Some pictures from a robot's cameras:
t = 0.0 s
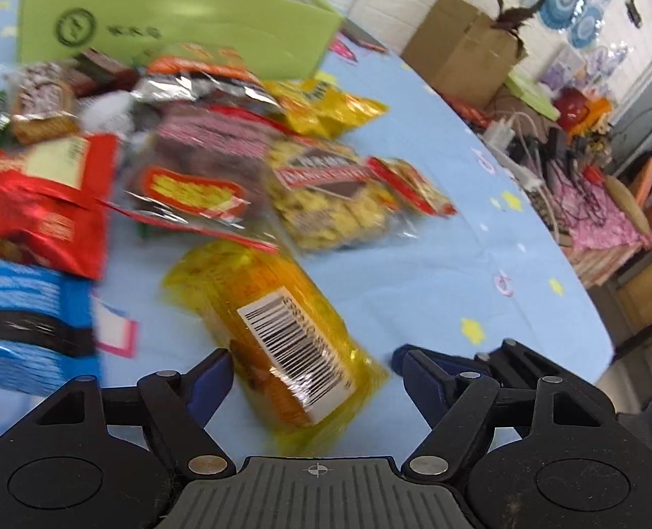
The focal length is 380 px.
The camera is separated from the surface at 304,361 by 145 mm.
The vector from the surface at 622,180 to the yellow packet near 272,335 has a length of 3230 mm.
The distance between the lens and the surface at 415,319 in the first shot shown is 235 mm.
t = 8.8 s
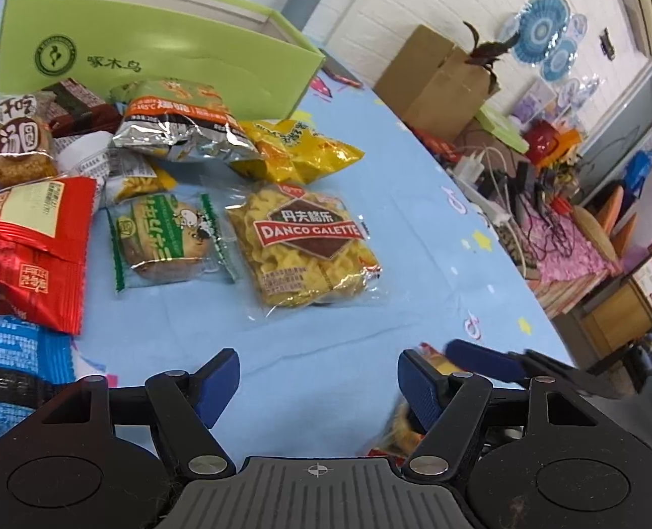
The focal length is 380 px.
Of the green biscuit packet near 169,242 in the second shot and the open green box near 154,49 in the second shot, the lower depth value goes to the green biscuit packet.
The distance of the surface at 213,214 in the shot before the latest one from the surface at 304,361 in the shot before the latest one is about 74 mm.
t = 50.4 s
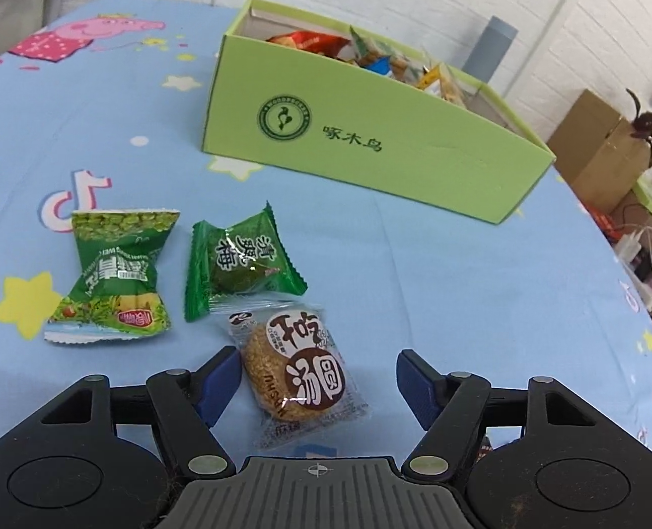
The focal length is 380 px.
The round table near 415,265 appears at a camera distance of 255 mm.
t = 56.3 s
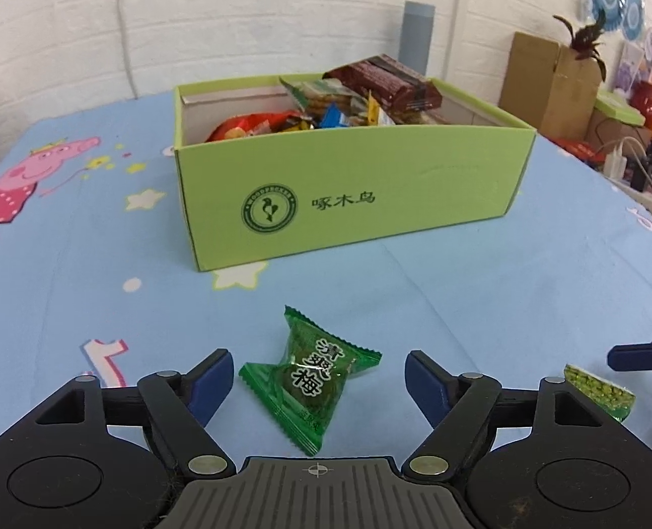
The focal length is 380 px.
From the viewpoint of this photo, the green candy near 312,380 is 163 mm away.
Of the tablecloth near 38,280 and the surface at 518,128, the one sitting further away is the surface at 518,128.
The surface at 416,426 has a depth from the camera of 174 mm.
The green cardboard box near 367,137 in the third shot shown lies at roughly 258 mm from the camera.
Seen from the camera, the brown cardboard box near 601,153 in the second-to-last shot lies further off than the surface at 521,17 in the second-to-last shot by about 108 mm.
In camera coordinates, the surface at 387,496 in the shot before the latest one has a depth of 54 mm.
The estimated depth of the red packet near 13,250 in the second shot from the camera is 121 mm.
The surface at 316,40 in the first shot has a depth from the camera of 303 mm.
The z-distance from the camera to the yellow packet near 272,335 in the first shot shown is 145 mm.
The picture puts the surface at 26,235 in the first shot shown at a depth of 123 mm.
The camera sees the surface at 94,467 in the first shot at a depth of 52 mm.
